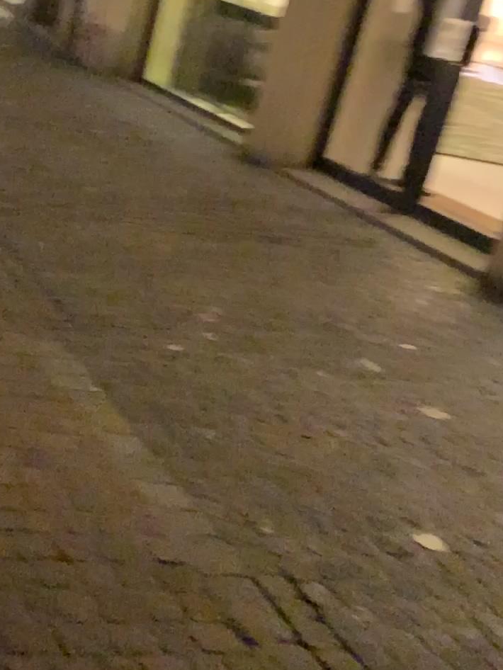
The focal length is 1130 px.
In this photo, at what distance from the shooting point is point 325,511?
3110mm

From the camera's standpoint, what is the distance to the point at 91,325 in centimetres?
400

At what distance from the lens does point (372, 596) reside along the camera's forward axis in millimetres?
2743

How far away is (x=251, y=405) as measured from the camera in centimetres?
369

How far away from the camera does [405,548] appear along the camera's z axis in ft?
9.93

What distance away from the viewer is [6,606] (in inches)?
87.2

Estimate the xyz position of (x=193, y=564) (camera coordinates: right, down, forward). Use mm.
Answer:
(-138, 538, 2630)

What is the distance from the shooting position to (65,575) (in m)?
2.40

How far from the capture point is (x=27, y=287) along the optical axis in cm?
420

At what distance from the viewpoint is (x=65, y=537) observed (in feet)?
8.36
